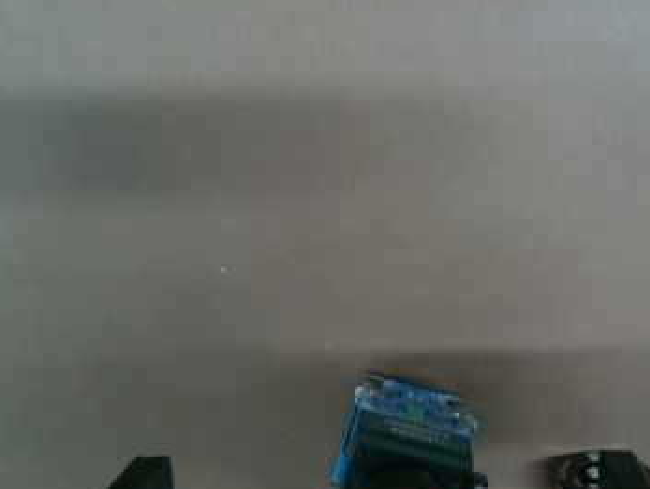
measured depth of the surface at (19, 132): 22 centimetres
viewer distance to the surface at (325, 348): 22 centimetres
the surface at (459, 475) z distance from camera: 18 centimetres
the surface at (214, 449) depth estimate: 23 centimetres
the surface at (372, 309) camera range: 22 centimetres
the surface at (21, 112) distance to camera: 22 centimetres
